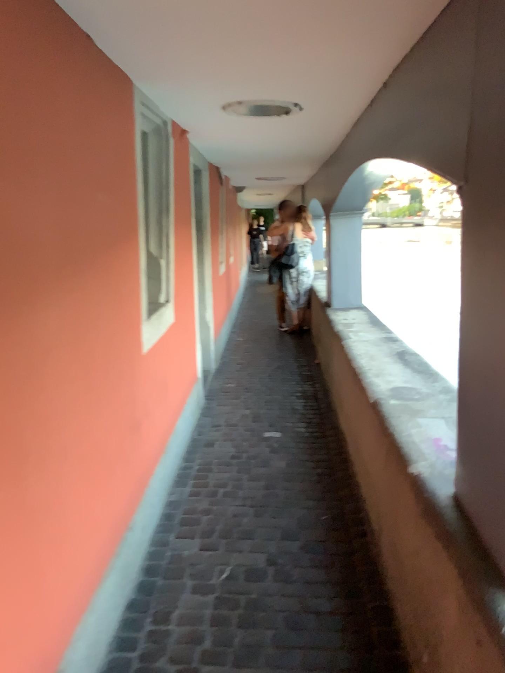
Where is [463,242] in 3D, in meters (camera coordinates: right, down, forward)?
(0.55, -0.23, 1.44)

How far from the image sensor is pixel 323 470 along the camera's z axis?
3.13m

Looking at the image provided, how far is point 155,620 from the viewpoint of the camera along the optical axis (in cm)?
195

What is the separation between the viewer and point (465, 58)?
136 cm

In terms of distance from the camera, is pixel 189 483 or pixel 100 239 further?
pixel 189 483

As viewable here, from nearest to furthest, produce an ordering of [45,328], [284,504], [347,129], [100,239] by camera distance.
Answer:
[45,328] < [100,239] < [284,504] < [347,129]

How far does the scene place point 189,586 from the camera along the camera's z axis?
7.04ft

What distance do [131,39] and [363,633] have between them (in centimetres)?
207

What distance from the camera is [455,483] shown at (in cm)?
157

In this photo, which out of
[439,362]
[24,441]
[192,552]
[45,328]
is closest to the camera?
[24,441]

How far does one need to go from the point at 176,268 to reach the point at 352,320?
4.97 ft

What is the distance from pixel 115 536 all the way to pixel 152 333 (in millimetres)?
1086

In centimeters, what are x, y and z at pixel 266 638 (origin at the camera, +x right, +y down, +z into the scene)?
(5, 104, 187)

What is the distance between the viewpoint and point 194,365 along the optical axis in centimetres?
419

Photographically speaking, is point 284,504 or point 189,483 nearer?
point 284,504

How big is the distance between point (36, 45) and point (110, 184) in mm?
652

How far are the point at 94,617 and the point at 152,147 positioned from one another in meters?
2.07

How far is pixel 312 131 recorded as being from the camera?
340 cm

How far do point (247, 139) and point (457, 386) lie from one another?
2.72 metres

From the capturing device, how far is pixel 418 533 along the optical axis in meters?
1.66

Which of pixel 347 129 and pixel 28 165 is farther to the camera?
pixel 347 129

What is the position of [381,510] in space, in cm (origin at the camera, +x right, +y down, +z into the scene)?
(56, 77, 239)

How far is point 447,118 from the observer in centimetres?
155
